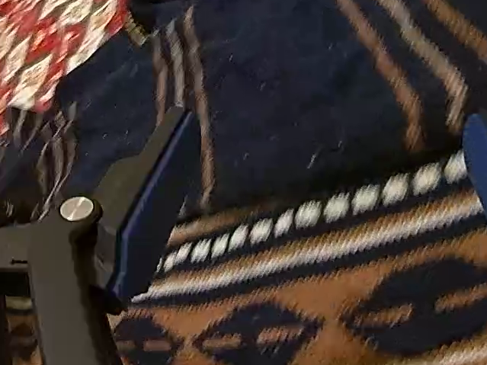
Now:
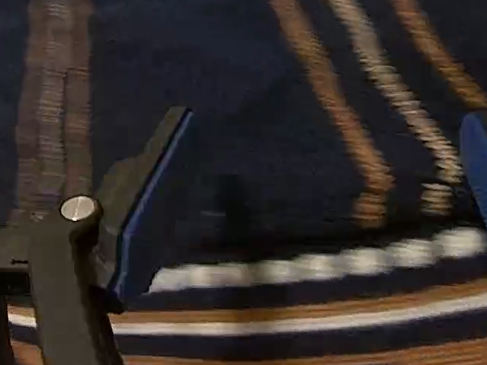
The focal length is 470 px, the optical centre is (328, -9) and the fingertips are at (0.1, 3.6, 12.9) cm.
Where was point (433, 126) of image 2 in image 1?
[459, 75]
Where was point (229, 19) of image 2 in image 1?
[308, 30]
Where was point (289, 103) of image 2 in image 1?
[357, 77]
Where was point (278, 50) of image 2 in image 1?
[348, 44]
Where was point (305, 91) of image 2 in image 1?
[368, 68]
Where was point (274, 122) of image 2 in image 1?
[346, 92]
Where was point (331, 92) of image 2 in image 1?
[386, 65]
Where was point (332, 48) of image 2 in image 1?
[387, 35]
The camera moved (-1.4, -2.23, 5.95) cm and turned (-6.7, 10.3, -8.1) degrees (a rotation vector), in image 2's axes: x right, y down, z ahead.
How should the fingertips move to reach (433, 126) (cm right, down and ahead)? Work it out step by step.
In image 1: (459, 75)
Lens distortion: small
Corrected for the turn = (459, 75) rotated by (6.7, -10.3, 8.1) degrees = (362, 28)
Disparity in y = 28 - 126 = -98 px
Pixels from centre = 28 - (-9) = 37 px
Depth = (focal length * move down - pixels from centre * move ahead) / disparity = (470 * (-2.23) - 37 * 5.95) / (-98) = (-1048.1 - 220.15) / (-98) = -1268.25 / (-98) = 12.9 cm
Right of the camera ~ 3.0 cm
Down from the camera ~ 3.9 cm
From the fingertips = (right, down, depth) - fingertips = (3.0, 3.9, 12.9) - (0.1, 3.6, 12.9) = (2.9, 0.3, 0.0) cm
Between the fingers? maybe
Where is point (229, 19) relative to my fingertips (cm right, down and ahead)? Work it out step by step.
In image 1: (308, 30)
Lens distortion: small
Corrected for the turn = (308, 30) rotated by (6.7, -10.3, 8.1) degrees = (221, -34)
Disparity in y = -34 - 19 = -53 px
Pixels from centre = -34 - (-9) = -25 px
Depth = (focal length * move down - pixels from centre * move ahead) / disparity = (470 * (-2.23) - (-25) * 5.95) / (-53) = (-1048.1 - (-148.75)) / (-53) = -899.35 / (-53) = 17.0 cm
Right of the camera = (x - centre x) * depth / focal length = (229 - 328) * 17.0 / 470 = -3.6 cm
Down from the camera = (y - centre y) * depth / focal length = (19 - (-9)) * 17.0 / 470 = 1.0 cm
From the fingertips = (right, down, depth) - fingertips = (-3.6, 1.0, 17.0) - (0.1, 3.6, 12.9) = (-3.7, -2.6, 4.1) cm
Between the fingers? no
